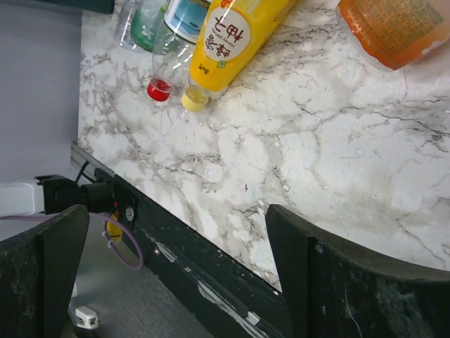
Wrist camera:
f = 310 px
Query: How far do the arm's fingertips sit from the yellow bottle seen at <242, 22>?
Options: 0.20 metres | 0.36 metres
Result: 0.20 metres
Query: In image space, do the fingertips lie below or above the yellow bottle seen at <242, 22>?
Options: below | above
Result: below
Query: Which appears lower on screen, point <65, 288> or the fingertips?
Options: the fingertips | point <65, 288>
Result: point <65, 288>
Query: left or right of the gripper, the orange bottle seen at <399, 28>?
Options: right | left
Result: right
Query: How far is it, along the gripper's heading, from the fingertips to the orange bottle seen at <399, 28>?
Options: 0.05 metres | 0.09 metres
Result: 0.09 metres
